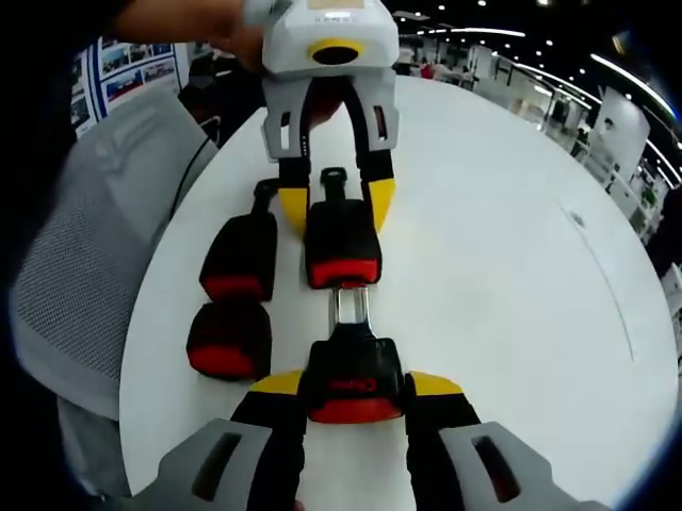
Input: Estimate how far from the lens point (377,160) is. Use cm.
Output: 15.8 centimetres
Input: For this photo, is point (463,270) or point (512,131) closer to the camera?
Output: point (463,270)
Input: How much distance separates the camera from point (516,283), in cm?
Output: 16.4 centimetres
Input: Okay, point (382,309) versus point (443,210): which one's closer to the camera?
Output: point (382,309)
